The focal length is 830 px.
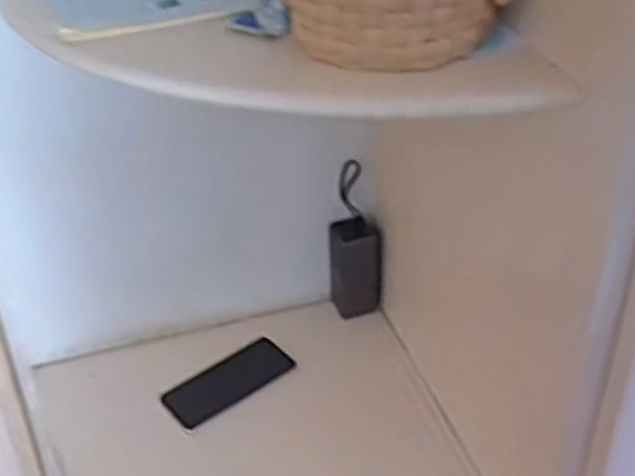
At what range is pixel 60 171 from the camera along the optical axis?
3.154 ft

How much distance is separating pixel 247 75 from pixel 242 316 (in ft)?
1.63

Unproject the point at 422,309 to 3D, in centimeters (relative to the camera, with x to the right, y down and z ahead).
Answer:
(14.5, 9.7, 114.1)

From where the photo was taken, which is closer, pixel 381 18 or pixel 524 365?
pixel 381 18

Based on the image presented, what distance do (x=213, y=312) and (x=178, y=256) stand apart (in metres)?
0.10

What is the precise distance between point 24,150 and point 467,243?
0.56 m

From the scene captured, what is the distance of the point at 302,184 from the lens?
39.94 inches

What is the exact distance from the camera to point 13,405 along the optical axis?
1.04 m

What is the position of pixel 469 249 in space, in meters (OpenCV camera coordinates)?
(0.201, 0.014, 1.083)

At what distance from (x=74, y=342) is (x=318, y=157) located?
1.265 feet

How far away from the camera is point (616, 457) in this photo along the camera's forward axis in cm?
74.9

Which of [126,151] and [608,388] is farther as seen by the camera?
[126,151]

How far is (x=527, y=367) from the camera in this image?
1169 millimetres

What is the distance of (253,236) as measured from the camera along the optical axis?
1.05 metres

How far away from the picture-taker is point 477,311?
1139mm

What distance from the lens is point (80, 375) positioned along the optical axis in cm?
101.8

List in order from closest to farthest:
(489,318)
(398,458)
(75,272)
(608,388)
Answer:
(608,388), (398,458), (75,272), (489,318)

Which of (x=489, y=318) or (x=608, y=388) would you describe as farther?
(x=489, y=318)

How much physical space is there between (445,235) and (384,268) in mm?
94

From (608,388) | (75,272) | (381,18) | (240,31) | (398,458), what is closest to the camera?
(381,18)

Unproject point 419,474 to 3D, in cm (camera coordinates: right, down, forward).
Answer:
(11.2, 25.5, 91.1)

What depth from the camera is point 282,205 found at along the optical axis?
1.03 meters

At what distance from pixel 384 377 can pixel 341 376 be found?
54 mm
